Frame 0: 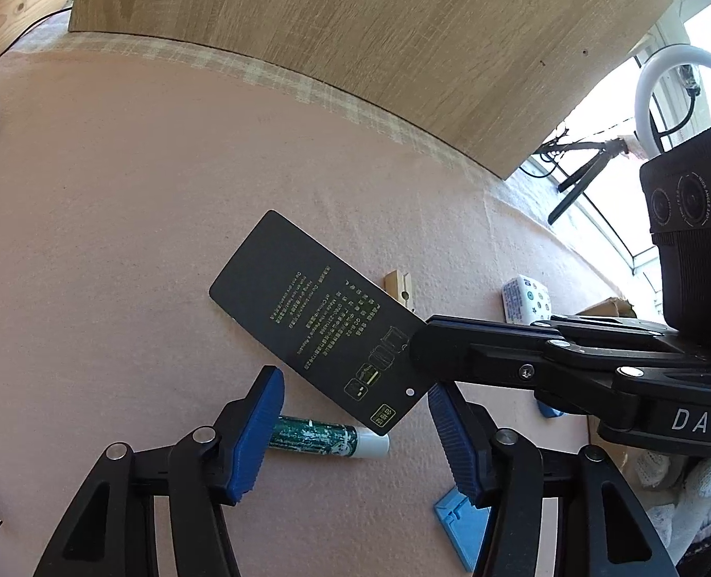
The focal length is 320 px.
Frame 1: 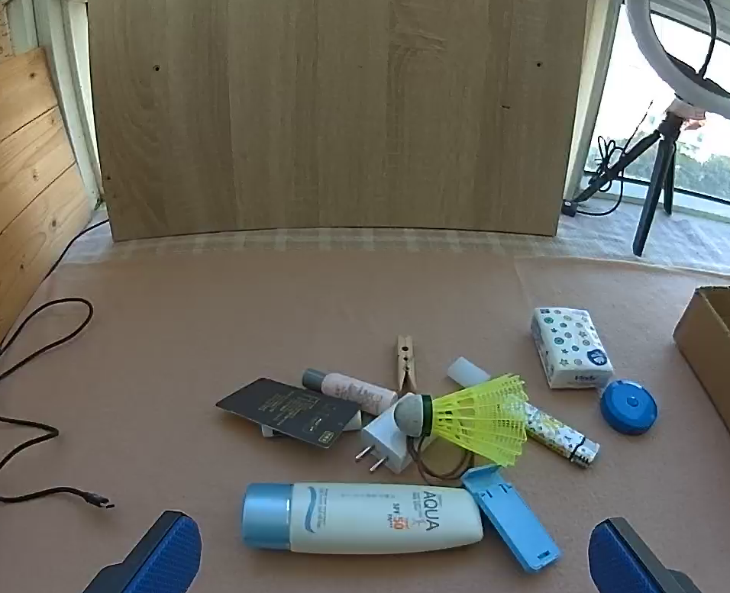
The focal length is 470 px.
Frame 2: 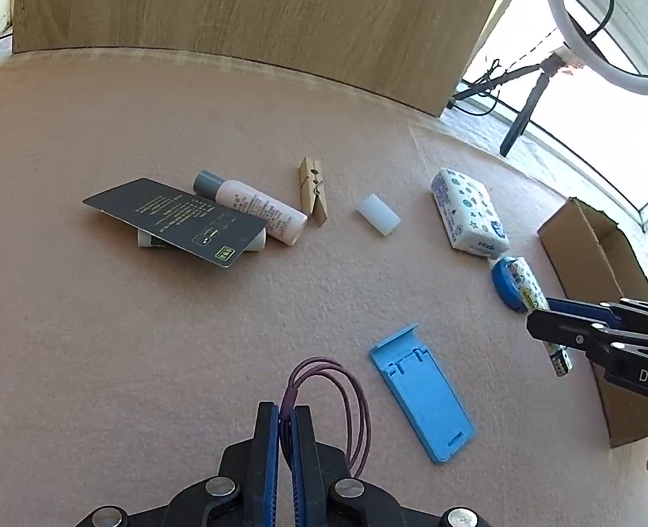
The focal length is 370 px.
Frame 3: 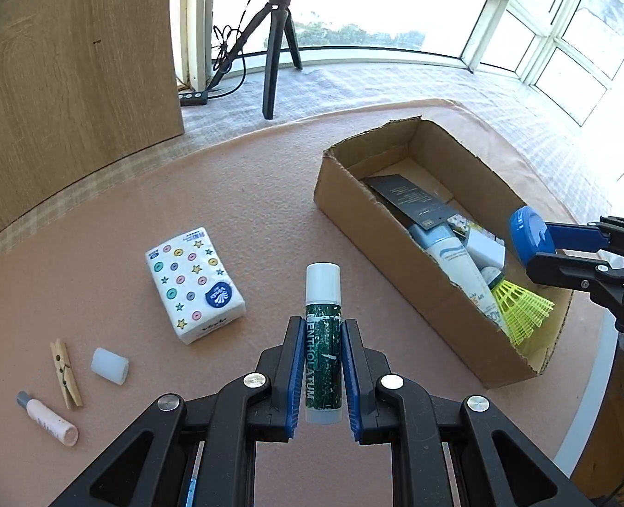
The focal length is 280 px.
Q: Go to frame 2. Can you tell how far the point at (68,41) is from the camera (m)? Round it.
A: Somewhere near 0.29 metres.
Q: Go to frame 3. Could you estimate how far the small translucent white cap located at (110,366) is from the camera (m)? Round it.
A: I'd estimate 0.16 metres.
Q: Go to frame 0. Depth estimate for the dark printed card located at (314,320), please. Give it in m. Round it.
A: 0.12 metres.
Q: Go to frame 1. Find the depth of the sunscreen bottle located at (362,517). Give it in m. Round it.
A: It's roughly 0.25 metres from the lens.
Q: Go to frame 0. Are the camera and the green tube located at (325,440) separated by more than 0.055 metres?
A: yep
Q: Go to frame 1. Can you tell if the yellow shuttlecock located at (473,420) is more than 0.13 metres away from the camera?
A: yep
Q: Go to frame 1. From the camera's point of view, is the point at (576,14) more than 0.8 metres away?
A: nope
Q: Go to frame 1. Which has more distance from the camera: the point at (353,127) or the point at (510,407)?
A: The point at (353,127) is more distant.
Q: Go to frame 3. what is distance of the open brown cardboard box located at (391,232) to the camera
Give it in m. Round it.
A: I'd estimate 0.21 metres.
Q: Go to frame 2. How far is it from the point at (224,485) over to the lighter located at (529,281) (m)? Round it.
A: Close to 0.21 metres.
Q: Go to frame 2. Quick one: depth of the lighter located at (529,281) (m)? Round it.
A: 0.21 metres, roughly.
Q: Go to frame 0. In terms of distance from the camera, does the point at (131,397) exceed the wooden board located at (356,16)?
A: nope
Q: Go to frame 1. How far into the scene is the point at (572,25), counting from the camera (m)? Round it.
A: I'd say 0.42 metres.
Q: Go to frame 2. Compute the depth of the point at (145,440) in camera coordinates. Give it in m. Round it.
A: Approximately 0.13 metres.
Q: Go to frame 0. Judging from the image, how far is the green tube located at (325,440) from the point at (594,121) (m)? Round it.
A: It's about 0.59 metres.
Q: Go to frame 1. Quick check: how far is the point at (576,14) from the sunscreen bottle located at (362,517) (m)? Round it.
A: About 0.53 metres apart.
